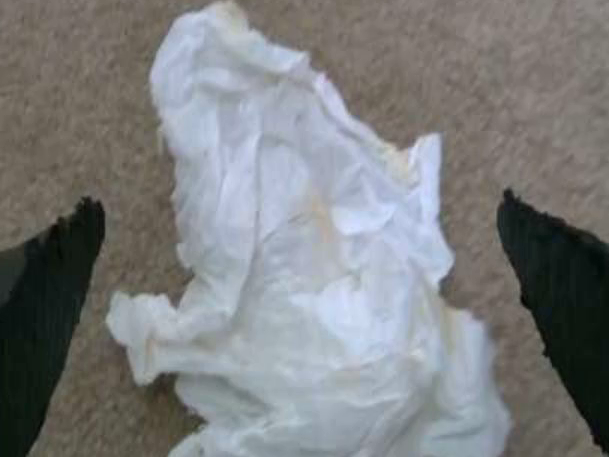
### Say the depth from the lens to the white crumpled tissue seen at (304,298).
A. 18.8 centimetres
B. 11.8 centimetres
B. 11.8 centimetres

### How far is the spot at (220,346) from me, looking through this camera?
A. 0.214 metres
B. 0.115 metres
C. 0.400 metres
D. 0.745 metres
B. 0.115 metres

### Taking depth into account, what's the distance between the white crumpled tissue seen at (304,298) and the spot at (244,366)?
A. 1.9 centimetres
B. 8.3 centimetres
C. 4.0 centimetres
A. 1.9 centimetres

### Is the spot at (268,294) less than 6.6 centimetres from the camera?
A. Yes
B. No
B. No

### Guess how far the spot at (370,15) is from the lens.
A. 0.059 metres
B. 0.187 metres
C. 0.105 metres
B. 0.187 metres

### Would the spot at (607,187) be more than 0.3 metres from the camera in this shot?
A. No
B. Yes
A. No

